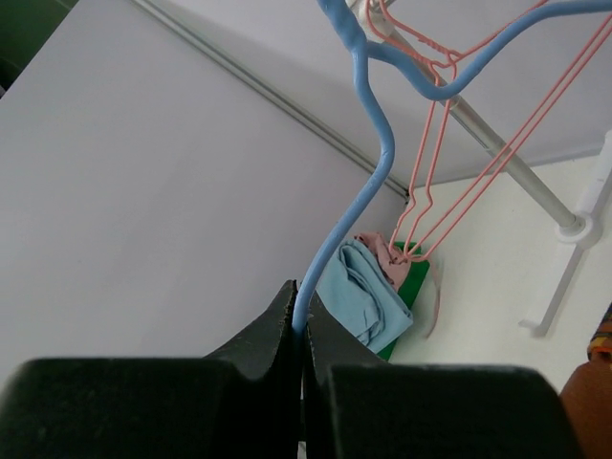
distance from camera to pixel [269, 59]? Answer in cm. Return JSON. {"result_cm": 85.3}
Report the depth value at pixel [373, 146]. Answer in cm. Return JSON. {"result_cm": 99.2}
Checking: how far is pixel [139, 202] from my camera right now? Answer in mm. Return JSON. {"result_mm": 838}
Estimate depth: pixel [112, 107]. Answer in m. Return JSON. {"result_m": 0.819}
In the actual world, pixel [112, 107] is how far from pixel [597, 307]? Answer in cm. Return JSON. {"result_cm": 96.4}
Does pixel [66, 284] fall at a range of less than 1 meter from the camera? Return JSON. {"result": true}
